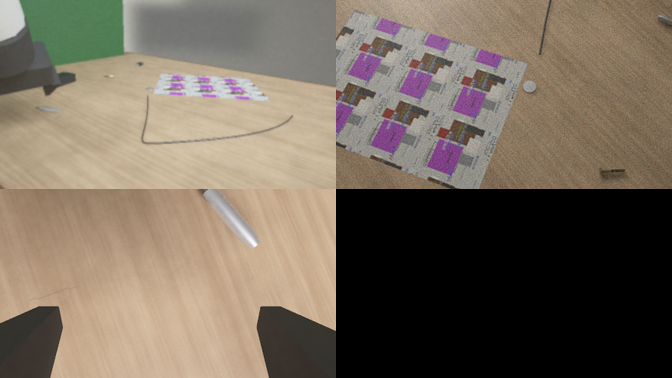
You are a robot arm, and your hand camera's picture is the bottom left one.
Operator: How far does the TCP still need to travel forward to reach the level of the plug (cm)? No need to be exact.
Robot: 7 cm.
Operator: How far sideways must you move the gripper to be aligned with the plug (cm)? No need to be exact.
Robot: Right 4 cm.
